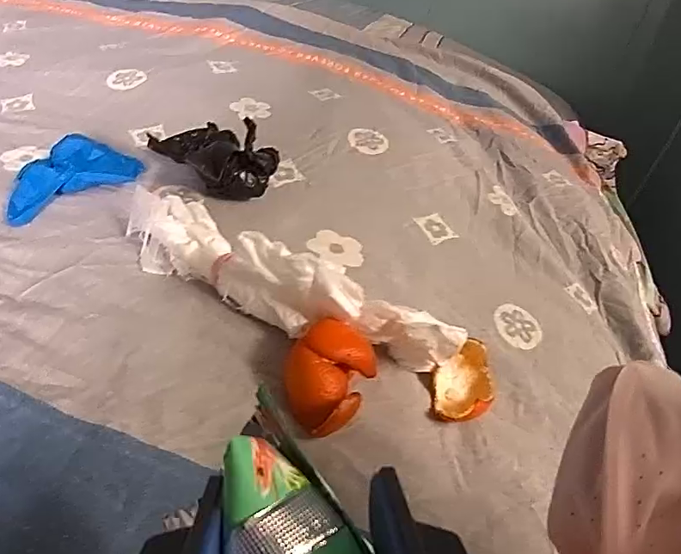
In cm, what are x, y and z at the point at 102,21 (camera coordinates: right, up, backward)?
(-34.1, 39.8, -67.3)

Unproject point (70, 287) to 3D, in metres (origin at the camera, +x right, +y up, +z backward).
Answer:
(-0.170, -0.002, -0.305)

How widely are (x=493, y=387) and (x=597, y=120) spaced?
1.502m

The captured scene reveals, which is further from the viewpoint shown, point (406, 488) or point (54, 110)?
point (54, 110)

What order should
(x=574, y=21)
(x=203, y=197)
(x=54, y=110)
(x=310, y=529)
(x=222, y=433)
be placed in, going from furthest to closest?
1. (x=574, y=21)
2. (x=54, y=110)
3. (x=203, y=197)
4. (x=222, y=433)
5. (x=310, y=529)

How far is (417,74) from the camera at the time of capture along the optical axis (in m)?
0.790

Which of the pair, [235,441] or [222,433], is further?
[222,433]

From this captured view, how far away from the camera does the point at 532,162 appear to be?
651mm

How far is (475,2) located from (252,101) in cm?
122.4

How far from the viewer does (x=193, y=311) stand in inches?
12.64

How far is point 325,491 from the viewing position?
0.351 ft

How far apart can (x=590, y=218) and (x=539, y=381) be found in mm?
288

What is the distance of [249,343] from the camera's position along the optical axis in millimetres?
315

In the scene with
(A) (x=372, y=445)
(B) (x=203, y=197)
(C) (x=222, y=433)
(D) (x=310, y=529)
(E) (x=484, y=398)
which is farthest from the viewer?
(B) (x=203, y=197)

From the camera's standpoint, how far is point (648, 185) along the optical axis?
1529 millimetres

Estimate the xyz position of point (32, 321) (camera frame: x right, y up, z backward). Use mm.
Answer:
(-181, -21, -273)

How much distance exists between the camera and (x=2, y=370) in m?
0.239

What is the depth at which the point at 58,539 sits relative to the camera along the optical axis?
182mm

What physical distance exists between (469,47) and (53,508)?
166.1 centimetres

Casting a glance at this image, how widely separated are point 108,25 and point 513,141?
0.599 m

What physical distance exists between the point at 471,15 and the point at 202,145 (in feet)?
4.499

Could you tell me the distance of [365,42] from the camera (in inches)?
32.56

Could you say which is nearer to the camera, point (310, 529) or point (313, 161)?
point (310, 529)
